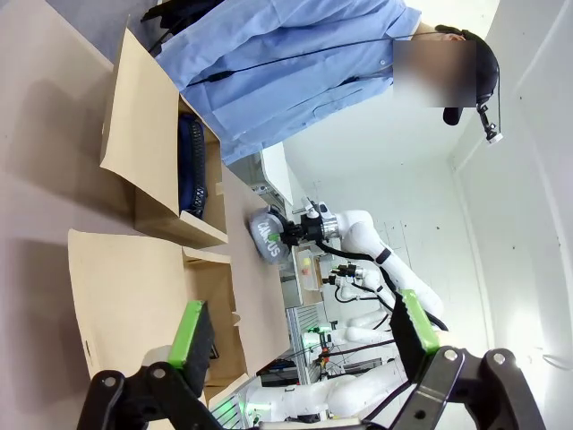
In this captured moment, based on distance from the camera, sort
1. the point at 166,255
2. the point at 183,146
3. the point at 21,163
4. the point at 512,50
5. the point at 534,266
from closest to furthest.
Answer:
the point at 21,163
the point at 166,255
the point at 183,146
the point at 512,50
the point at 534,266

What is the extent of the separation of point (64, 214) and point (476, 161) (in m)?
3.59

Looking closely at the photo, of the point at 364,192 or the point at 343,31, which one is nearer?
the point at 343,31

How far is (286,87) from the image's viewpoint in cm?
74.1

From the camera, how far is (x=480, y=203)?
3.08 metres

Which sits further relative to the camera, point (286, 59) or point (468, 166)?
point (468, 166)

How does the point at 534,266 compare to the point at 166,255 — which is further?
the point at 534,266

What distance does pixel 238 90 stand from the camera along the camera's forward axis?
2.452 ft

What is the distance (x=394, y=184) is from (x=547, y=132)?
6.723 ft

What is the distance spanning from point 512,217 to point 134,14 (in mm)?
3403

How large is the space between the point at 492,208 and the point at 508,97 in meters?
1.14

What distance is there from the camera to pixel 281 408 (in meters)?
0.95

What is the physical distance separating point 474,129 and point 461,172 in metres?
0.65

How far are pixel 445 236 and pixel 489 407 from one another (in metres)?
3.77

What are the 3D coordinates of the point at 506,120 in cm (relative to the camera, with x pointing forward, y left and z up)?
(227.0, -190.5, 85.9)

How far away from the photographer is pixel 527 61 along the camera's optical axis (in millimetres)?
1722

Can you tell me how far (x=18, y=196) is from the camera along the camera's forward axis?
0.884 ft

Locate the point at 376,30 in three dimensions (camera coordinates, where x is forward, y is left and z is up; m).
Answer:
(0.642, -0.208, 0.435)

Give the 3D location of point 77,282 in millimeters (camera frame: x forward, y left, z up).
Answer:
(254, 194, -58)

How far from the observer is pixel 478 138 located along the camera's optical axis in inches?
113.49

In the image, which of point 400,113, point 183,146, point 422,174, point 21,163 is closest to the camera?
point 21,163

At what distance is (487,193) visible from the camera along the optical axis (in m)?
2.89

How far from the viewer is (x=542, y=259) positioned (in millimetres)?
2004
